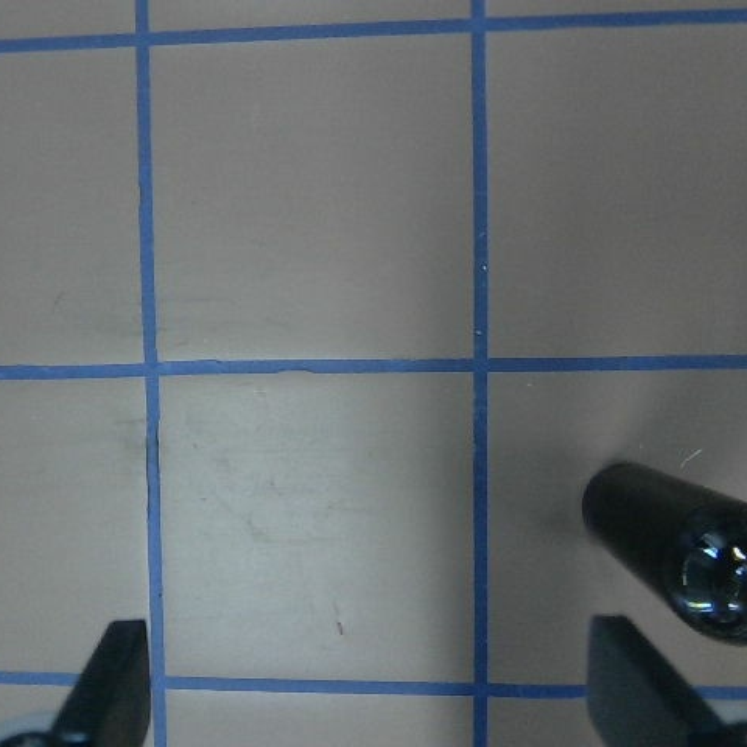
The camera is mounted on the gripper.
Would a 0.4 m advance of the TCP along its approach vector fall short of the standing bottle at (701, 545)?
nope
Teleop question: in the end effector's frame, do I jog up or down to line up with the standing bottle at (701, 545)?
down
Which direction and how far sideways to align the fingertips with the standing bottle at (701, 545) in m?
right: 0.18 m
